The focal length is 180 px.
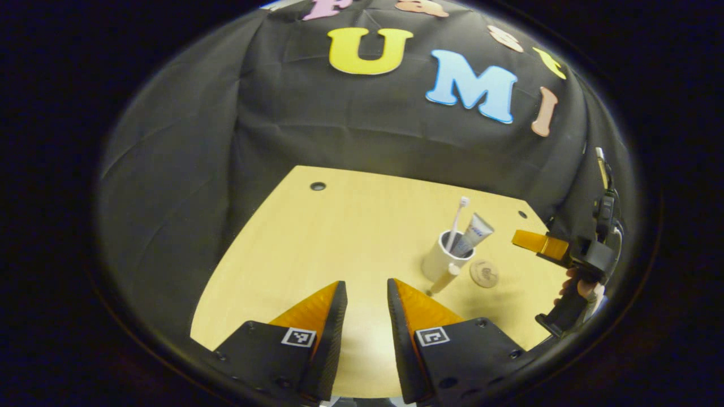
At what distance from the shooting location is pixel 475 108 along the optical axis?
1.735 ft

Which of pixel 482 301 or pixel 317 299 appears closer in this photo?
pixel 317 299

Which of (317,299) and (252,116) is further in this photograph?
(252,116)

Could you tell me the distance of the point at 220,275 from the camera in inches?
11.71

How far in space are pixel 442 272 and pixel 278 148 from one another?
900mm

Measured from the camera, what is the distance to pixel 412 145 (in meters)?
0.705

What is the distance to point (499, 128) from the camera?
54.6cm

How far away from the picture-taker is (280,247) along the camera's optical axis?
0.407 m

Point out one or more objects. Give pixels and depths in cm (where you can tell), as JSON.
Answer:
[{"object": "round coaster", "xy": [485, 273], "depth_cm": 36.2}, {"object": "desk", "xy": [350, 225], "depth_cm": 50.0}, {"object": "toothpaste tube", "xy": [474, 233], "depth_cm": 27.4}, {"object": "toothbrush", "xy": [458, 217]}, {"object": "white cup", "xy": [440, 261], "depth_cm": 33.1}]

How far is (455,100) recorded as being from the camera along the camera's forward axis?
1.743 ft

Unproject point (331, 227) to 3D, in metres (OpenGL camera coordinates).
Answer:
(-0.084, -0.065, -0.487)

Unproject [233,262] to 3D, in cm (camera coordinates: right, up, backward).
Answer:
(-31.4, -15.4, -33.8)

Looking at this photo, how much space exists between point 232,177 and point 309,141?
1.634ft

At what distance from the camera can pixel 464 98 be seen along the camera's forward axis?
1.690 ft

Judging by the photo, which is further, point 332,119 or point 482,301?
point 332,119

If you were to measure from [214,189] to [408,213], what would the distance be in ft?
2.910

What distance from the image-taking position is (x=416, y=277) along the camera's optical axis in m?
0.365

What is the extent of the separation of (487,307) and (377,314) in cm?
26.2
